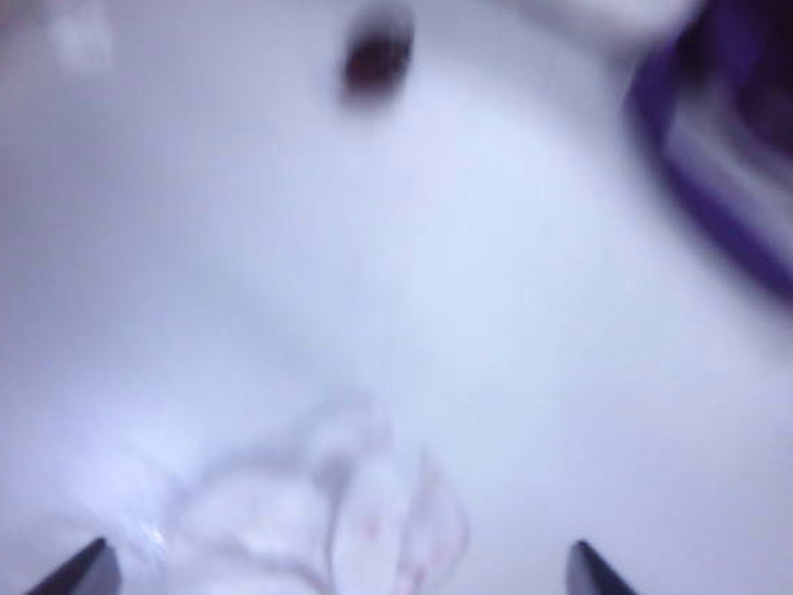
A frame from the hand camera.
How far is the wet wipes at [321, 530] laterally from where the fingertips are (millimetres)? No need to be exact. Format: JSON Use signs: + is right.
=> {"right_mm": -17}
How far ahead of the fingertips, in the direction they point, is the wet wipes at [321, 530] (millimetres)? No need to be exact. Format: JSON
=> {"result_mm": 76}
